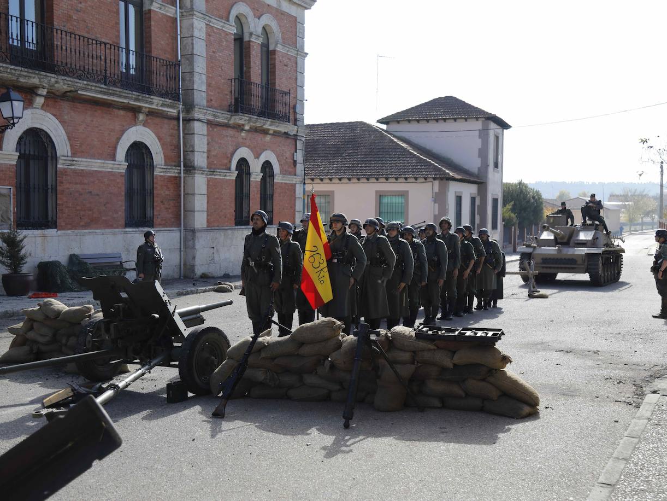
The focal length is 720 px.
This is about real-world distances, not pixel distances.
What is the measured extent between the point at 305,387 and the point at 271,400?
0.41 meters

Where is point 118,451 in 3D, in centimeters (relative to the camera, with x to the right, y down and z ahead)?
(-170, 159, 567)

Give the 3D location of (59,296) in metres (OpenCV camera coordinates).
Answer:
(-5.77, 0.96, 15.07)

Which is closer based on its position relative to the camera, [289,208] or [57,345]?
[57,345]

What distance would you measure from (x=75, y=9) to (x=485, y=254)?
11.2 meters

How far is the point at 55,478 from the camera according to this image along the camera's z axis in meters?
1.97

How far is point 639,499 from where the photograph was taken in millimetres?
4647

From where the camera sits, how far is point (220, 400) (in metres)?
7.23

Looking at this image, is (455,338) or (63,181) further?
(63,181)

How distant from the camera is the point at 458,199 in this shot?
35.9 m

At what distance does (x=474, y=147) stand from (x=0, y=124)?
2744 cm

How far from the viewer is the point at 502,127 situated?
39.7 m

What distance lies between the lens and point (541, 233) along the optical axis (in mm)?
23492

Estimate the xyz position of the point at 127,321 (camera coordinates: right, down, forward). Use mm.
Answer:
(-2067, 708, 7173)

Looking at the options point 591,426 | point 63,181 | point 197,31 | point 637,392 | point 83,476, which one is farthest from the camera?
point 197,31

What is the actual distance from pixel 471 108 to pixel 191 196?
2171 cm

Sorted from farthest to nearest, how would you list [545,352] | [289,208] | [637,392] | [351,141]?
[351,141] > [289,208] > [545,352] > [637,392]

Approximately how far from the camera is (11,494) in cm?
197

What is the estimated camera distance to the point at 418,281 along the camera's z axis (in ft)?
41.0

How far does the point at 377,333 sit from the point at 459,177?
93.5ft

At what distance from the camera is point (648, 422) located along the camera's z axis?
632cm

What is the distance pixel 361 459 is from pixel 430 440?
2.63 feet

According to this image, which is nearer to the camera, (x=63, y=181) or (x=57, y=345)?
(x=57, y=345)
